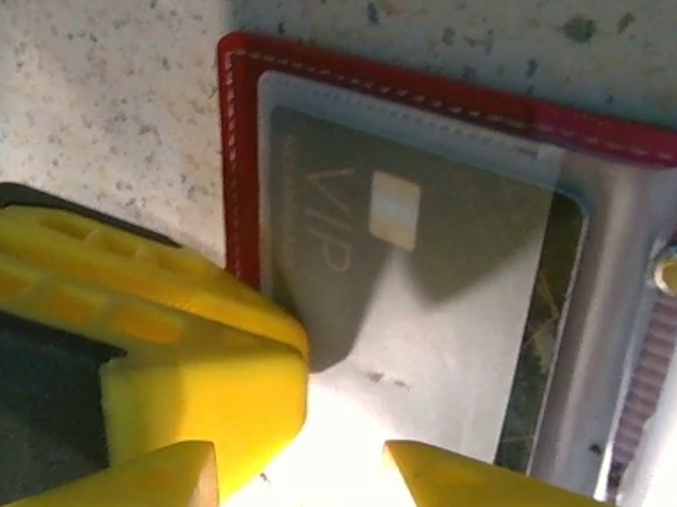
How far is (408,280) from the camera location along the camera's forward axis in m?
0.111

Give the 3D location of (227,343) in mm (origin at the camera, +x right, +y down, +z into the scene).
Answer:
(-17, 14, 108)

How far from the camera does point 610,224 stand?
86mm

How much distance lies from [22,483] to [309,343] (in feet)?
0.189

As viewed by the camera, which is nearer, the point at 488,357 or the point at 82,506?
the point at 82,506

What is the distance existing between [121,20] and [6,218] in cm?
5.0

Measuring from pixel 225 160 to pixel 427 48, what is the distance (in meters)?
0.047

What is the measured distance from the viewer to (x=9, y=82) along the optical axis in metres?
0.186

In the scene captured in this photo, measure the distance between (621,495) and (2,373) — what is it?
0.085 m

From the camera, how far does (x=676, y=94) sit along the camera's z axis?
8.1 centimetres

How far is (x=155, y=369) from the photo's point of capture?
93mm

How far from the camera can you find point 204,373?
0.100 m

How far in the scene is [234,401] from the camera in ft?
0.348

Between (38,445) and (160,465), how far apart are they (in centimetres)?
2.1

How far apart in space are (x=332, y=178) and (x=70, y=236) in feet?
0.167

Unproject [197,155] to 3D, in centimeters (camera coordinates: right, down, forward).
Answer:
(-3.0, -2.1, 14.4)

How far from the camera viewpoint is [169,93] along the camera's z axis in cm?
14.1

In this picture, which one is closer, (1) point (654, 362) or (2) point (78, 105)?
(1) point (654, 362)

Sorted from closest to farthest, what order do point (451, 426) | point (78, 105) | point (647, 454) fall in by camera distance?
point (647, 454)
point (451, 426)
point (78, 105)

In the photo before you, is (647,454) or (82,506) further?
(647,454)

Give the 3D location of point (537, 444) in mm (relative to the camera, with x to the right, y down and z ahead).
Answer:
(29, 28, 105)

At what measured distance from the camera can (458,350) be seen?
0.361 ft

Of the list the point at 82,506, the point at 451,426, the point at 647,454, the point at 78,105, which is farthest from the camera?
the point at 78,105
